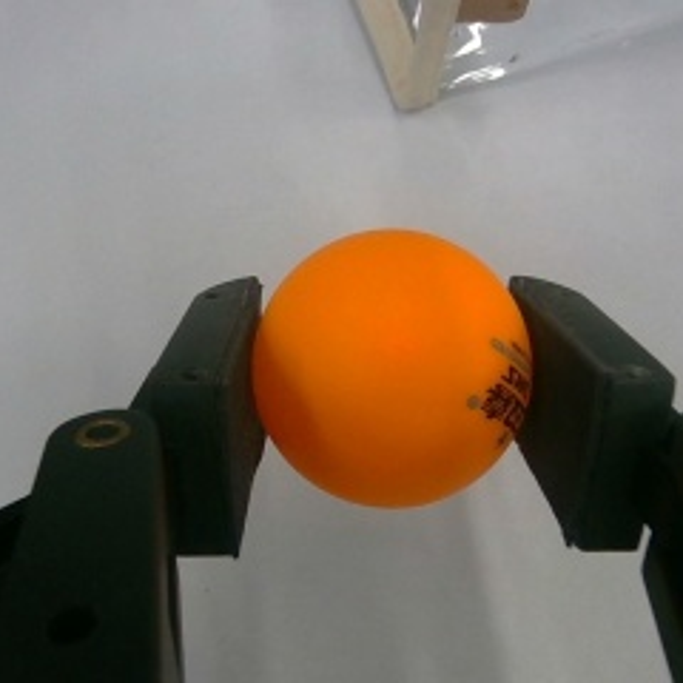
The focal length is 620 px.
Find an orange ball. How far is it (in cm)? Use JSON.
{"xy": [394, 342], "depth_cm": 8.6}
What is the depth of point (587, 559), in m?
0.146
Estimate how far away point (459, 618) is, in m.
0.147
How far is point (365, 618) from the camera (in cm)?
14.9
